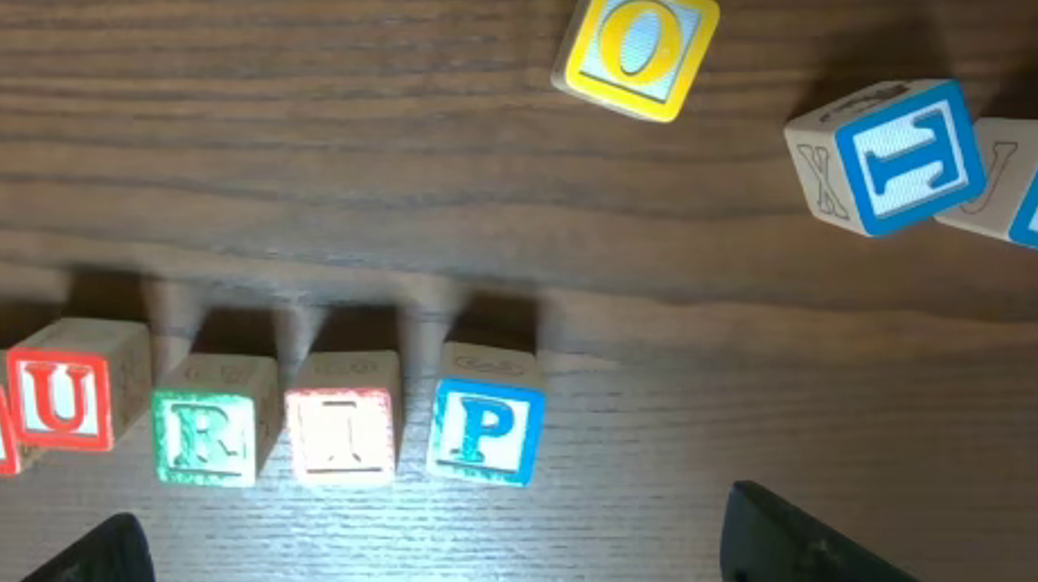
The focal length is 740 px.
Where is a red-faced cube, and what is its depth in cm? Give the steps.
Pixel: (77, 366)
Endpoints: (78, 319), (78, 450)
Span in pixels = 450 - 319 = 131 px
Real span ~ 4.0 cm
Distance = focal length * real span / span in pixels = 740 * 4.0 / 131 = 22.6 cm
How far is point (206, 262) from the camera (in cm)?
22.9
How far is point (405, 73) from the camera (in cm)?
21.0
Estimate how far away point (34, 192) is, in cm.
22.6
